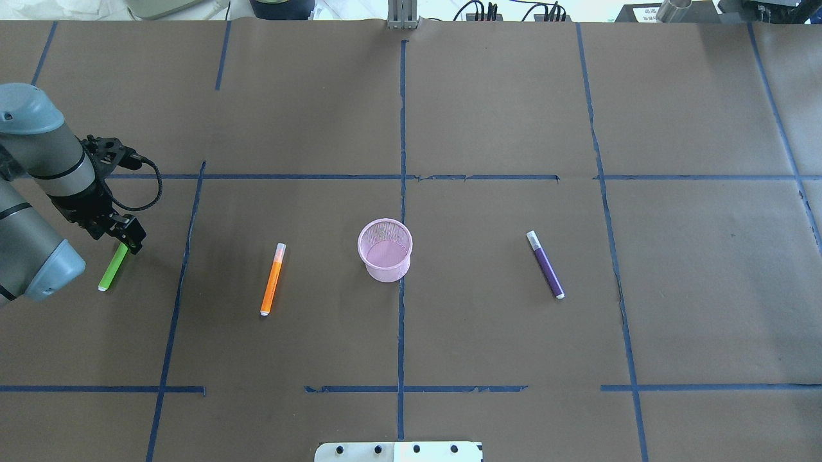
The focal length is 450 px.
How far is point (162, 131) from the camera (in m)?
0.932
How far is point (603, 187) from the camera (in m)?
0.896
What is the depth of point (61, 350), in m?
0.770
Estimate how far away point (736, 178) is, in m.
0.898
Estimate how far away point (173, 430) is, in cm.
73.2
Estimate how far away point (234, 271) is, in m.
0.826
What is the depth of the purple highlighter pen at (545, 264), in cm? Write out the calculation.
Opposite edges: (529, 231), (561, 298)
True span ≈ 13.6 cm
Span in the image = √((561 - 529)² + (298 - 231)²) = 74 px
Distance = focal length × true span / span in the image = 450 × 13.6 / 74 = 82.7 cm
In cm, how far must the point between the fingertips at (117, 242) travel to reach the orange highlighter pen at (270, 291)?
29.9
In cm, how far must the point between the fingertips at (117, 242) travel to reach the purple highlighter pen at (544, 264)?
78.4
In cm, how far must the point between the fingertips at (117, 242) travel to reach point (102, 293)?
9.4
